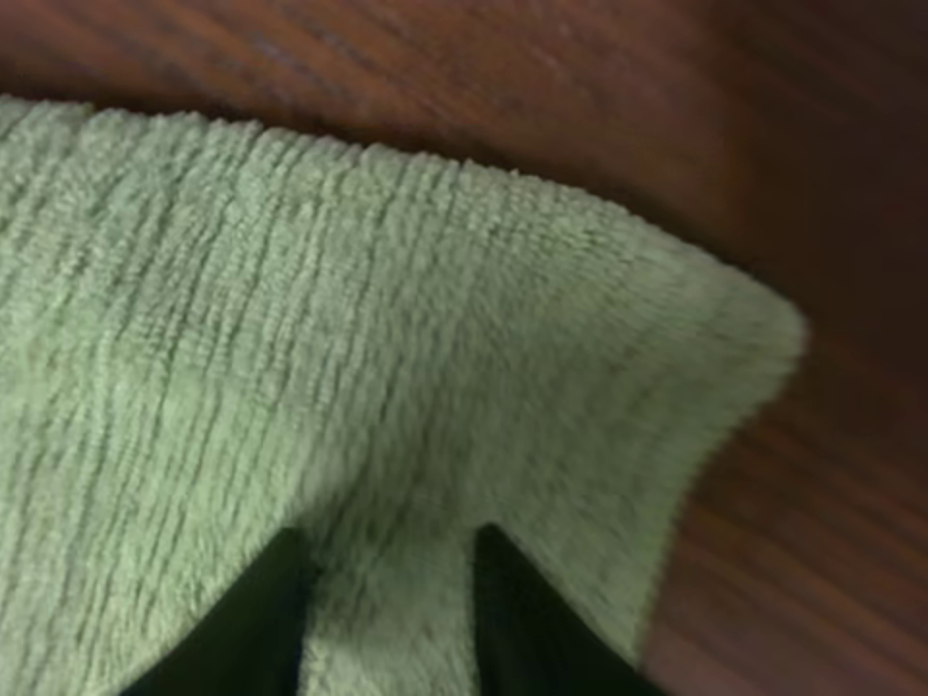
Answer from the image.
**what in-plane offset gets the end effector aligned with the green cloth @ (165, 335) in the wrist cam view
a. 33 mm right, then 33 mm up b. 33 mm left, then 33 mm up c. 33 mm right, then 33 mm down d. 33 mm left, then 33 mm down**
b.

